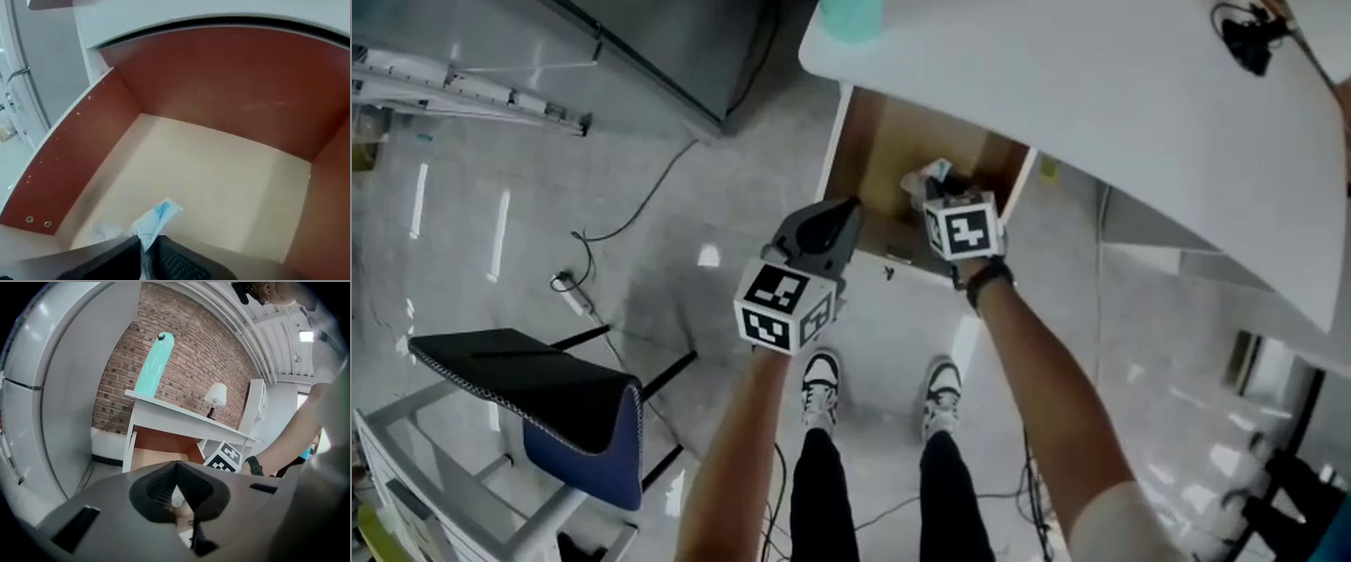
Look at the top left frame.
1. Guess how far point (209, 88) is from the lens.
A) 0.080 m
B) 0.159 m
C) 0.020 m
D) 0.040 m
B
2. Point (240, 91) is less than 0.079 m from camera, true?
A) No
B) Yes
A
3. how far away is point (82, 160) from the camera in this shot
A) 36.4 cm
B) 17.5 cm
B
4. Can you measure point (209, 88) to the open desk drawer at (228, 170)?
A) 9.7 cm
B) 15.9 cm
A
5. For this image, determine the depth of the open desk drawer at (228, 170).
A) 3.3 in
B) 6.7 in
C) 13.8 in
B
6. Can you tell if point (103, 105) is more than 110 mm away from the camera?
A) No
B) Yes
B
